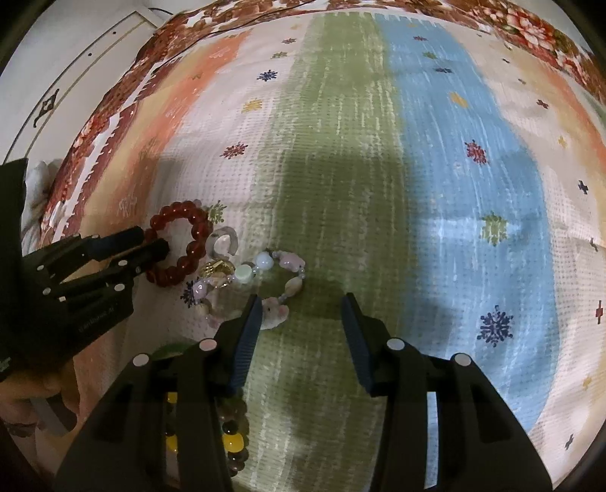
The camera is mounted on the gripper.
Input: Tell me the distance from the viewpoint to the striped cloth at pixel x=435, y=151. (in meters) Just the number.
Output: 0.134
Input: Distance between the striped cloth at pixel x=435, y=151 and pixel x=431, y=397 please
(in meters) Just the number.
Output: 0.156
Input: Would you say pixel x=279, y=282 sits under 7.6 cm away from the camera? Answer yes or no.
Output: no
